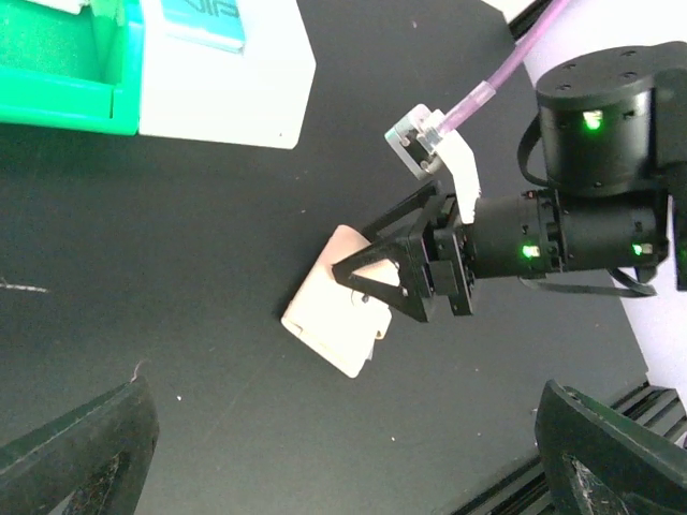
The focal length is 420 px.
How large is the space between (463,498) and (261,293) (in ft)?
0.82

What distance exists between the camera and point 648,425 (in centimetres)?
59.7

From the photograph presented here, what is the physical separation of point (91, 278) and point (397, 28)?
49.7 cm

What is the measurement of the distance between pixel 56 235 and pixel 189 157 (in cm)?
10.8

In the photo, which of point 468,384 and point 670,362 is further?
point 670,362

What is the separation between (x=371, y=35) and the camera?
516 mm

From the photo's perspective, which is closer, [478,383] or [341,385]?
[341,385]

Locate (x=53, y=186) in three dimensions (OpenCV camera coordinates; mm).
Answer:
(-179, -46, 256)

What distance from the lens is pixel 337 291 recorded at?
13.20 inches

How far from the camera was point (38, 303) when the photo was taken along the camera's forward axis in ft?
0.76

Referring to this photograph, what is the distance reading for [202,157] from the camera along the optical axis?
323mm

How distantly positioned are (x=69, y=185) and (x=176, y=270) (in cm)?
8.4

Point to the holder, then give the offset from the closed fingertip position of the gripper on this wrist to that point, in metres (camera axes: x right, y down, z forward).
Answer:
(331, 313), offset (-0.011, 0.008, 0.231)

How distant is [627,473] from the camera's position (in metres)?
0.07

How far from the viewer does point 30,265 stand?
236 millimetres

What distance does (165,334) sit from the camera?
266mm

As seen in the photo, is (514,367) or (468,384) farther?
(514,367)

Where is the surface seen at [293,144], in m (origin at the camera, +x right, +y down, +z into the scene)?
(-0.042, -0.096, 0.346)
